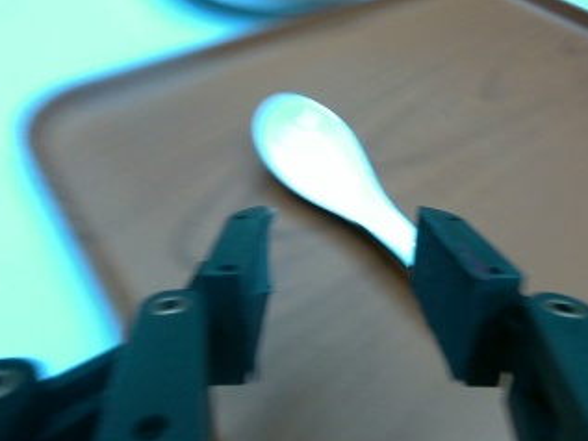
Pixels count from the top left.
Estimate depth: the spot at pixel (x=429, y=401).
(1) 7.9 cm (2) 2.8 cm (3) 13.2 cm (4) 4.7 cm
(3)
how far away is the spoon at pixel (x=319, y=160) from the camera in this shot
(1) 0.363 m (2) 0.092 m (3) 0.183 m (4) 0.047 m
(3)
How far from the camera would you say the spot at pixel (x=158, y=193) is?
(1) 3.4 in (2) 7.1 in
(2)
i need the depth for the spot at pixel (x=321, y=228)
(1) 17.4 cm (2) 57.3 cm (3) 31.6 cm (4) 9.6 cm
(1)
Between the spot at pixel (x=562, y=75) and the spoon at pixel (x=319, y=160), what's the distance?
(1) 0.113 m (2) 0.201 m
(2)
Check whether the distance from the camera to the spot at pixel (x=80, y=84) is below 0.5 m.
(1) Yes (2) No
(1)
